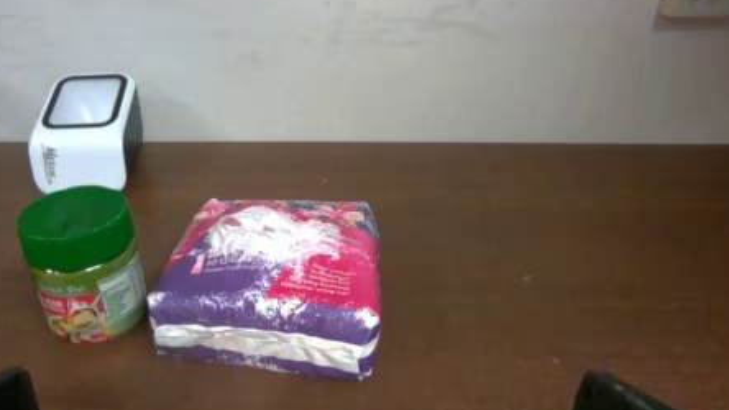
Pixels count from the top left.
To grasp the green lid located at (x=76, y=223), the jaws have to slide left.
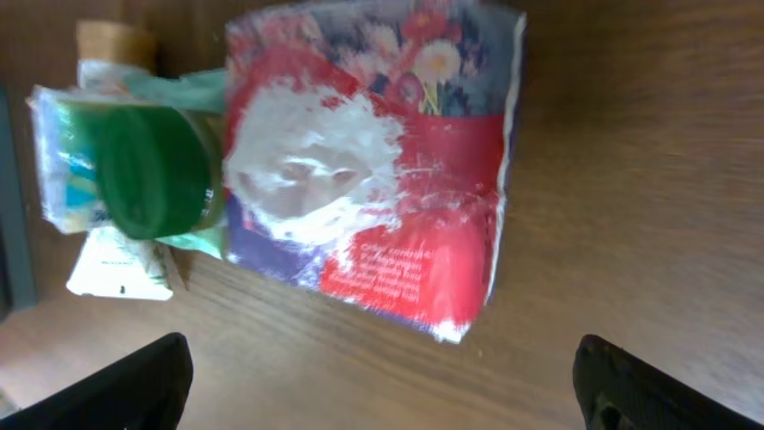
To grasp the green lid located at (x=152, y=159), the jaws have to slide left.
